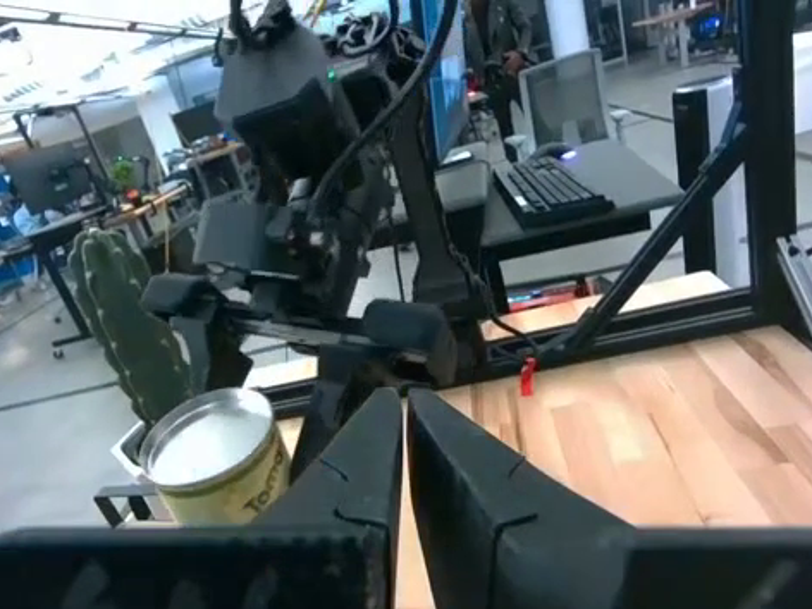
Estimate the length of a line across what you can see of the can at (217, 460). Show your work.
Real span ~ 6.4 cm
Opposite edges: (155, 483), (281, 438)
Span in the image = sqrt((281 - 155)**2 + (483 - 438)**2) = 134 px
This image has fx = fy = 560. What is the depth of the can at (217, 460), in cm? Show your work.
Distance = focal length * real span / span in the image = 560 * 6.4 / 134 = 26.7 cm
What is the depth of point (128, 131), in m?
5.23
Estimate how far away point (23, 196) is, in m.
4.33
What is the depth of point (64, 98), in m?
5.15
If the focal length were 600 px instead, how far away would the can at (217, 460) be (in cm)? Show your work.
Distance = focal length * real span / span in the image = 600 * 6.4 / 134 = 28.7 cm
